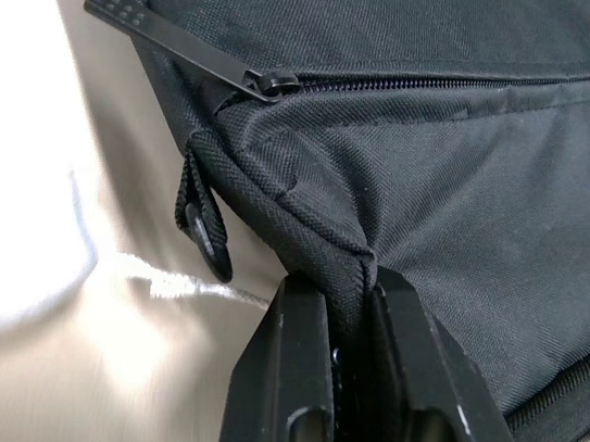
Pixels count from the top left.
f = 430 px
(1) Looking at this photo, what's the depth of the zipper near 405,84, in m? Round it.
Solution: It's about 0.12 m away.
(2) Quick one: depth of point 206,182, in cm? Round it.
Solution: Somewhere near 9 cm.
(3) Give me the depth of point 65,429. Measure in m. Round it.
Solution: Its depth is about 0.09 m.
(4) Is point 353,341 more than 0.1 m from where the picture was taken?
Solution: no
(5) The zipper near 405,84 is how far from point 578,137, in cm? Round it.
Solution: approx 9 cm
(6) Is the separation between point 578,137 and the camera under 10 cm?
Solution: no
